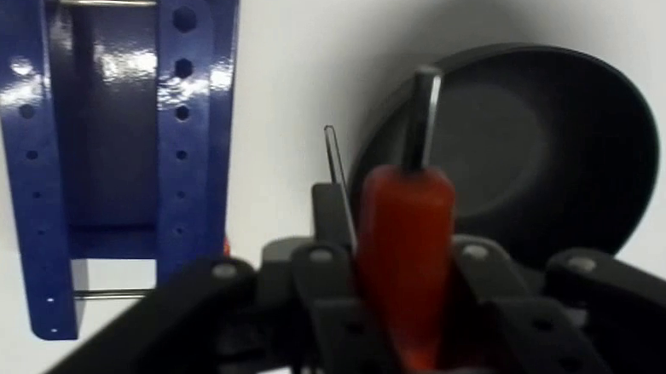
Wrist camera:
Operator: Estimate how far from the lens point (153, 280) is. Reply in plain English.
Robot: The distance between the lens and point (153, 280) is 0.391 m.
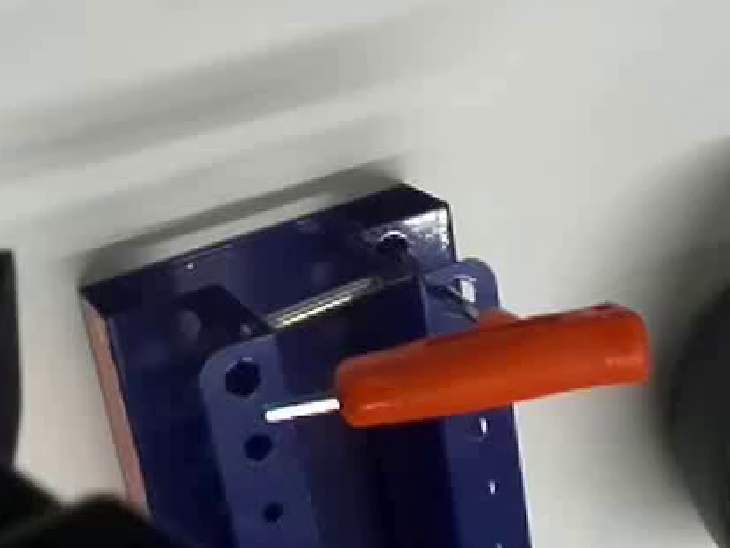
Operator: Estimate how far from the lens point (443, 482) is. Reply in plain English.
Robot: The distance between the lens and point (443, 482) is 0.420 m.
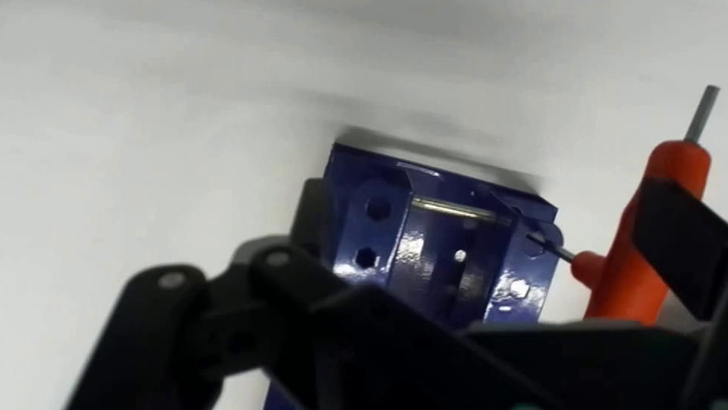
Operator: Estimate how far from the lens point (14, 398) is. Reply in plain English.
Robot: The distance between the lens and point (14, 398) is 0.321 m.
